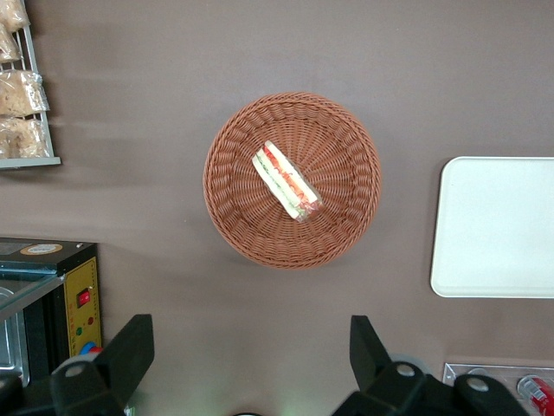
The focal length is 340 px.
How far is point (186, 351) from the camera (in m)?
0.682
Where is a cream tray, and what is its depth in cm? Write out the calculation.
Pixel: (497, 225)
Endpoints: (492, 157), (492, 297)
Apparent size = 297 - 157 = 140 px
True size ≈ 26.7 cm
Distance from the camera = focal length × true size / apparent size = 340 × 26.7 / 140 = 64.8 cm
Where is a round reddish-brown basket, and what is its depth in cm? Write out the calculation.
Pixel: (225, 217)
Endpoints: (202, 181), (381, 181)
Apparent size = 381 - 202 = 179 px
True size ≈ 29.3 cm
Distance from the camera = focal length × true size / apparent size = 340 × 29.3 / 179 = 55.7 cm
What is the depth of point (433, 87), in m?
0.572
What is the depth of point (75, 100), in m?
0.589
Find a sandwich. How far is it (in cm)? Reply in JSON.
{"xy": [286, 181], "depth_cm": 51.1}
